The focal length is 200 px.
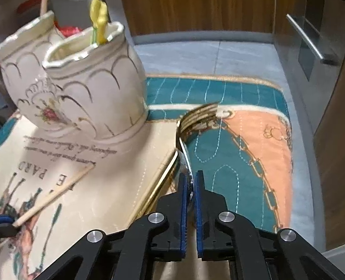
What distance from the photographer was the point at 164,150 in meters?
0.178

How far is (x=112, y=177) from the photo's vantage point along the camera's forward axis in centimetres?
16.9

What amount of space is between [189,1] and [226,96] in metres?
1.426

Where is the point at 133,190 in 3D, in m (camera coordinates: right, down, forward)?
(-0.032, 0.041, 0.157)

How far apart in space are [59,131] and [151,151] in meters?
0.122

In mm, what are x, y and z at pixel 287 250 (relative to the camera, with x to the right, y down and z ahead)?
(40, 41, 55)

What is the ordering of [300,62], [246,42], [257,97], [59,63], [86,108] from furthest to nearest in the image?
[246,42] > [300,62] > [257,97] > [86,108] > [59,63]

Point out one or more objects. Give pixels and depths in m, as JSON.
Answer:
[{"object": "silver utensil", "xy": [183, 154], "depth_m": 0.166}, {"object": "gold fork", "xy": [201, 114], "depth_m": 0.191}, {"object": "oven", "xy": [316, 24], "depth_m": 0.474}, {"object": "chopstick", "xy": [56, 194], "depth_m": 0.165}]

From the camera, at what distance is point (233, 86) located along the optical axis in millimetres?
215

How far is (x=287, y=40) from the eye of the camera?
0.894 metres

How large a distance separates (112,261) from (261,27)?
163.1 cm

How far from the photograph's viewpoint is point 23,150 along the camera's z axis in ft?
0.707

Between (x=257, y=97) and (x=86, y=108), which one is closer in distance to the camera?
(x=86, y=108)

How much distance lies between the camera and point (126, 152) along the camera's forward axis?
0.607 ft

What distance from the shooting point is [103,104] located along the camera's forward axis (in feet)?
0.492

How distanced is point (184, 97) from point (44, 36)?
0.167m

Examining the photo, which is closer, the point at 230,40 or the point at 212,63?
the point at 212,63

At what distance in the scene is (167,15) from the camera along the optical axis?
1358 millimetres
